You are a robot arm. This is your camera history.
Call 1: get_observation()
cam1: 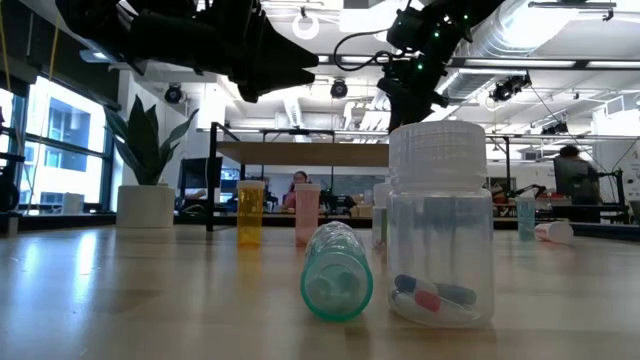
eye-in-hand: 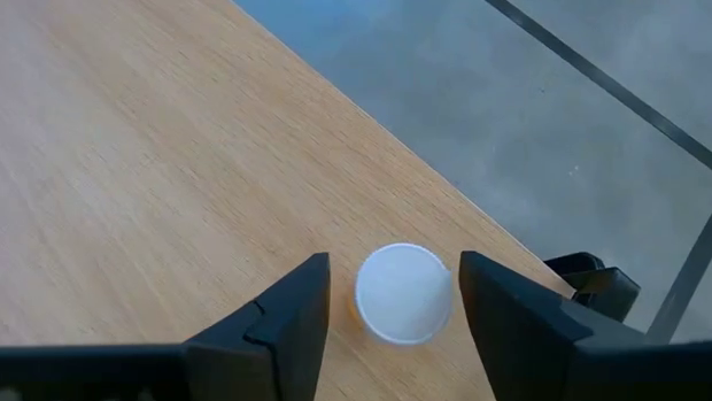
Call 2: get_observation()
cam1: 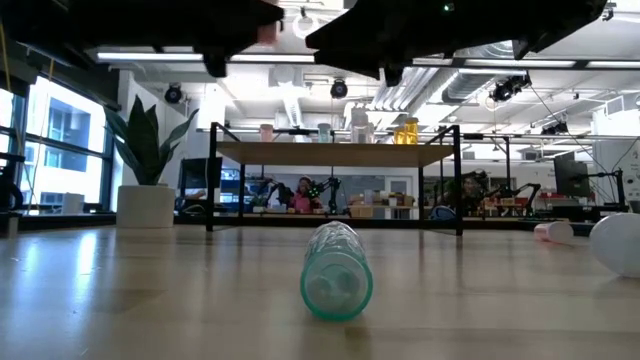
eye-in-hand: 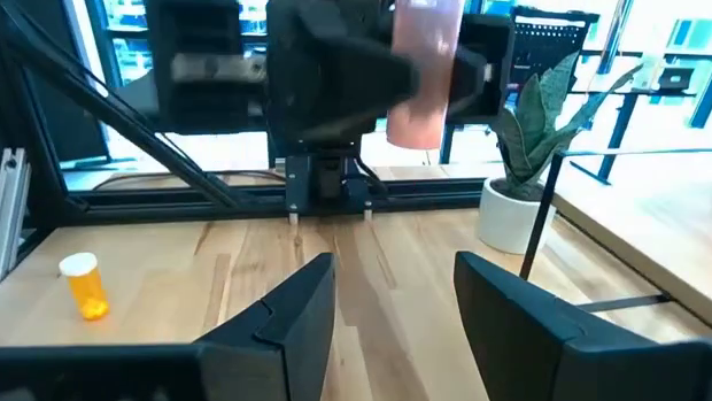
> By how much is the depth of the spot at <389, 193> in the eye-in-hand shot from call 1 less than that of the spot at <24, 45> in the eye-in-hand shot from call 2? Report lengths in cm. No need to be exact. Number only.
23
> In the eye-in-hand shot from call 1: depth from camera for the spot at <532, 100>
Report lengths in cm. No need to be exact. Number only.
114
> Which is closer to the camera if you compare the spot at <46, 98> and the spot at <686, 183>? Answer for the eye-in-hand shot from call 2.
spot at <686, 183>
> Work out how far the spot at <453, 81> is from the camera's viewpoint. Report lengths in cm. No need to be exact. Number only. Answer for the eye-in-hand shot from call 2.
15
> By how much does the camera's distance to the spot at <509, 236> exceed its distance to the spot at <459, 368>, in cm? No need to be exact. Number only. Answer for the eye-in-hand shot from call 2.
15
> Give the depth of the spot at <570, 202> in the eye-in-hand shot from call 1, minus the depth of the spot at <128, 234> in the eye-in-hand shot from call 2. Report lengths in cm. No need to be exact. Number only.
56
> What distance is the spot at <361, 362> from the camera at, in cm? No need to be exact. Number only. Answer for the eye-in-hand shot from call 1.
15
